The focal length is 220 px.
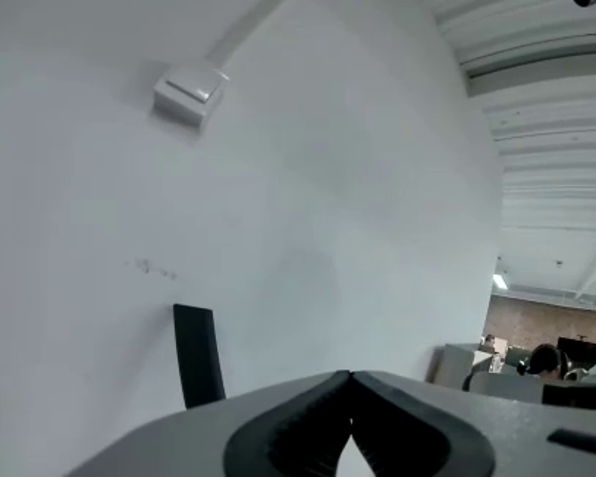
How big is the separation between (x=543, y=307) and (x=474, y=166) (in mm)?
6204

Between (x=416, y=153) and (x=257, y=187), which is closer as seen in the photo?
(x=257, y=187)

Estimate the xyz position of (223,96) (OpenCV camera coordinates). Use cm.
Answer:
(-13.7, -24.9, 36.7)

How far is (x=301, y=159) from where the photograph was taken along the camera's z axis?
0.447 metres

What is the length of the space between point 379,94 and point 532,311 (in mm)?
6961

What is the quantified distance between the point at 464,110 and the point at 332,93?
1026mm

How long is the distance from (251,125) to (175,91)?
0.142 m

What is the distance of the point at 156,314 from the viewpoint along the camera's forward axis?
31.7cm

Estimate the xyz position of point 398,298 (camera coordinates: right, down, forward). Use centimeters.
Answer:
(30.8, 18.5, 61.8)

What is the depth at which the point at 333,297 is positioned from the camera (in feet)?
1.607

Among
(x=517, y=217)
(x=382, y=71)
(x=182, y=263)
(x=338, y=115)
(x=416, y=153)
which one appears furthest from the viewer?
(x=517, y=217)

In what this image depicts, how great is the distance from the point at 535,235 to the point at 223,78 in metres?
3.919

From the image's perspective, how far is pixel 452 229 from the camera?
0.829 metres

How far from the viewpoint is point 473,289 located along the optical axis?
3.410ft

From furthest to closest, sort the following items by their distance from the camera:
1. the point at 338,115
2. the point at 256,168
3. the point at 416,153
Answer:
the point at 416,153 → the point at 338,115 → the point at 256,168

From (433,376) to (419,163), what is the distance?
961 millimetres

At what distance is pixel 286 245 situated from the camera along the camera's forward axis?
17.01 inches

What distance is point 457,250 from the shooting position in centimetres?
86.5

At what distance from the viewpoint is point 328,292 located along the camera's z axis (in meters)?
0.480

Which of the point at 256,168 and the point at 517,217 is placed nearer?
the point at 256,168

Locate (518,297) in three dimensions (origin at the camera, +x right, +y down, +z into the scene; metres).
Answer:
(5.792, 1.436, 3.905)

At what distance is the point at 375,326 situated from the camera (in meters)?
0.564

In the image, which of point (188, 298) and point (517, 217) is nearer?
point (188, 298)
